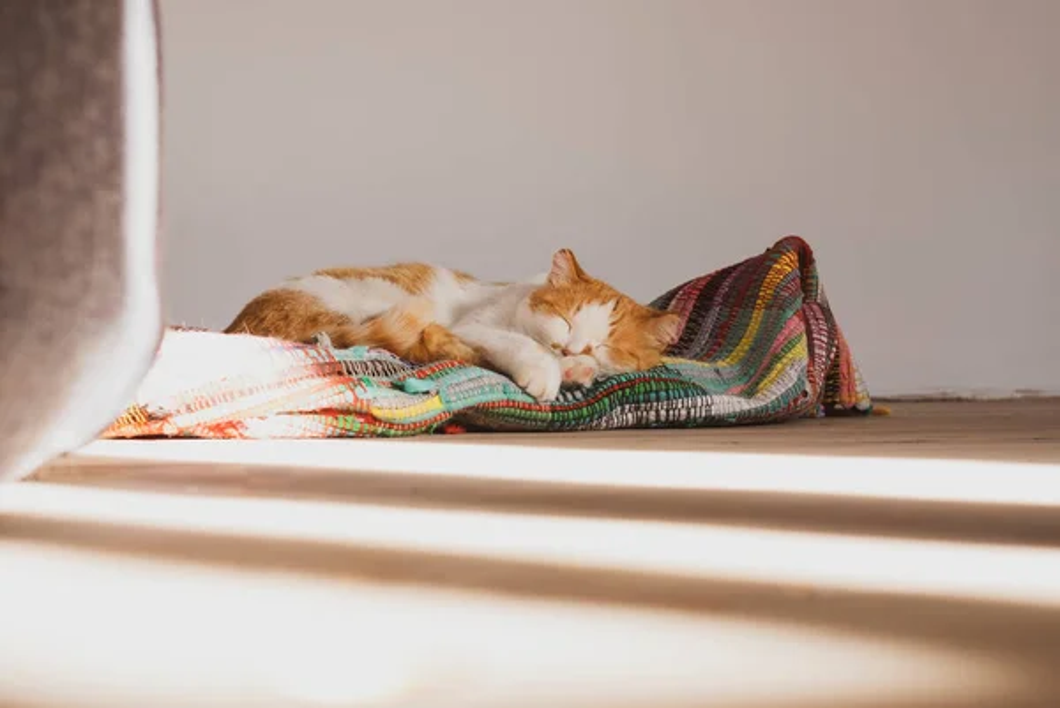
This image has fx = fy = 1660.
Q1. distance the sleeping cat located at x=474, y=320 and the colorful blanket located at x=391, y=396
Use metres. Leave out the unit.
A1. 0.32

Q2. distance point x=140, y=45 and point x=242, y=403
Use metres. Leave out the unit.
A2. 0.65

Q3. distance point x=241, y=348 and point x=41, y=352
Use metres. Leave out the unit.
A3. 0.65

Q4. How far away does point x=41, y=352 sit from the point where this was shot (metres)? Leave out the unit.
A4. 0.89

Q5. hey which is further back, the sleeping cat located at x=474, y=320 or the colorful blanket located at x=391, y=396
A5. sleeping cat

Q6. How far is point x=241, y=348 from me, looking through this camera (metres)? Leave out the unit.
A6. 1.54

